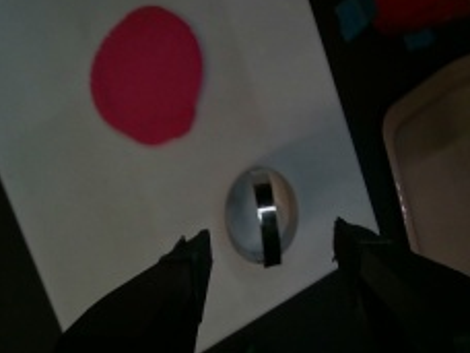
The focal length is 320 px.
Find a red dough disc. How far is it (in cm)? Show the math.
Pixel: (147, 75)
Edge pixels: (92, 61), (201, 86)
Size in pixels = √((201 - 92)² + (86 - 61)²) = 112 px
True size ≈ 8.6 cm
Distance from the camera = focal length × true size / size in pixels = 320 × 8.6 / 112 = 24.6 cm
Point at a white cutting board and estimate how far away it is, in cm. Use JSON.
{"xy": [250, 25], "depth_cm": 26.5}
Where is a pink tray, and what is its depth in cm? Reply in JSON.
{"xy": [456, 149], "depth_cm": 28.4}
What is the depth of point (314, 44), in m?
0.27
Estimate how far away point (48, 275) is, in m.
0.26
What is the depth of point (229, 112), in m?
0.27
